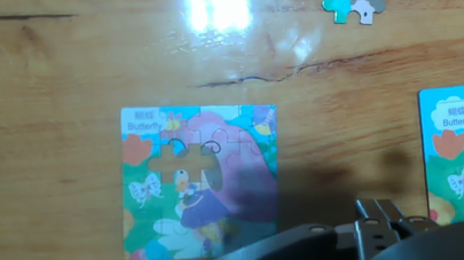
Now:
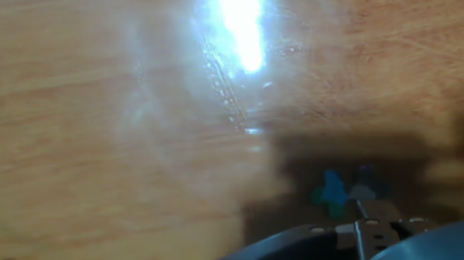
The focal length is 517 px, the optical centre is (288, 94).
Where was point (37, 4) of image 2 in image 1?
out of view
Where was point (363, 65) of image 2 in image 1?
out of view
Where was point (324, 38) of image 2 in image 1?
out of view
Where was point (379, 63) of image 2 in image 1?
out of view
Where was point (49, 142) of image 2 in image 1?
out of view
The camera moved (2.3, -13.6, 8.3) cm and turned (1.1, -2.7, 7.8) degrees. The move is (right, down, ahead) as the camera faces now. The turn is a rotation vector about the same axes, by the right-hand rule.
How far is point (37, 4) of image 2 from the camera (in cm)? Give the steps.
Same point in image 1: out of view, so can't triangulate
Depth by eye: about 32.4 cm
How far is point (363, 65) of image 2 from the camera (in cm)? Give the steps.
Same point in image 1: out of view, so can't triangulate
Depth by eye: about 33.6 cm
